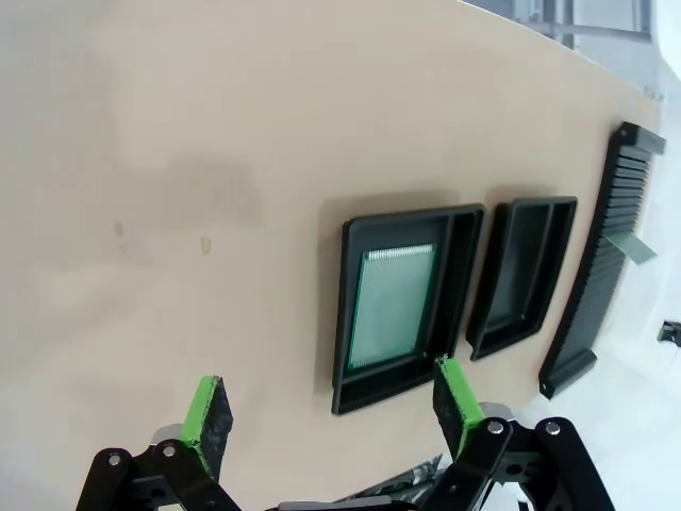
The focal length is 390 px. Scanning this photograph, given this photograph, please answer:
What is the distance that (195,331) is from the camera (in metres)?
0.262

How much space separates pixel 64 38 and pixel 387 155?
234 millimetres

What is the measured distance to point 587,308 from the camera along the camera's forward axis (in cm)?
55.7

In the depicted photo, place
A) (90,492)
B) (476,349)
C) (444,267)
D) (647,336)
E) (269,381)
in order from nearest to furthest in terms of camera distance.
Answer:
(90,492) → (269,381) → (444,267) → (476,349) → (647,336)

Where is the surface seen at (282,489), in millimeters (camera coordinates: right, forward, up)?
(-67, 390, -265)

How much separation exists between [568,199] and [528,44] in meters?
0.176

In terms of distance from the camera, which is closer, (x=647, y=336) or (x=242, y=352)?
(x=242, y=352)

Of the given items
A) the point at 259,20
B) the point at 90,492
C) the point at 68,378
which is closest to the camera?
the point at 90,492

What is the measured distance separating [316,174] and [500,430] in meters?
0.206

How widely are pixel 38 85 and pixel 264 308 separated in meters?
0.217

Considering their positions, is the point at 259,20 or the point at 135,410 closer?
the point at 259,20

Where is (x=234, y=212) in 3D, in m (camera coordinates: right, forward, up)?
(-0.068, 0.242, 0.031)

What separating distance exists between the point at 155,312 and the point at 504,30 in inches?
14.53

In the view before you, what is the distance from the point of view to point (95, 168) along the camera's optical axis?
0.188 meters

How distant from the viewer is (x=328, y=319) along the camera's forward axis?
0.316m

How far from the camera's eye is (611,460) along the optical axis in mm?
1389

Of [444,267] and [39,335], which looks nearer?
[39,335]

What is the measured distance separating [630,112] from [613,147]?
10.4cm

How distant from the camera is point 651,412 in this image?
1.245 meters

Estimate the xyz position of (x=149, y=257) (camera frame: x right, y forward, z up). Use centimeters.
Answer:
(-12.1, 22.5, 0.2)

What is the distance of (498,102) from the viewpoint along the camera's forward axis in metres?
0.311

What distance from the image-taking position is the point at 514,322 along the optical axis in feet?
1.507

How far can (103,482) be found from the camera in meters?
0.077
